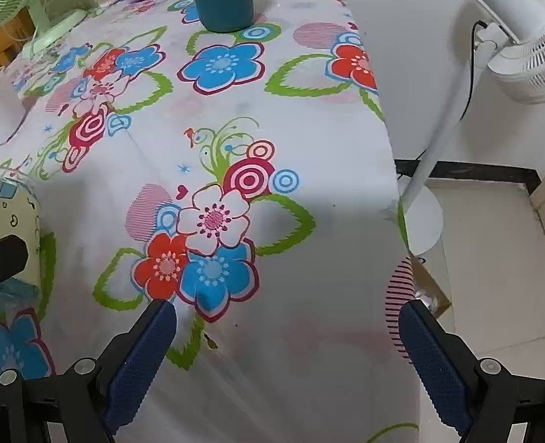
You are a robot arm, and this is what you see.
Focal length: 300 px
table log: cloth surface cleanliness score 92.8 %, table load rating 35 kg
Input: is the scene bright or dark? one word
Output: Bright
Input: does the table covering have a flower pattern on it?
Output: Yes, it's printed with flowers.
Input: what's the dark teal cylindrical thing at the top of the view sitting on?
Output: It's sitting on the table with the printed cloth.
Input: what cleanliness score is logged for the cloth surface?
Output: The cloth's logged cleanliness score is 92.8 %.
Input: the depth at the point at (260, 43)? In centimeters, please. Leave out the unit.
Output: 25.5
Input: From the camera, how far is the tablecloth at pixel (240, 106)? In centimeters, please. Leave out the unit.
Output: 20.8
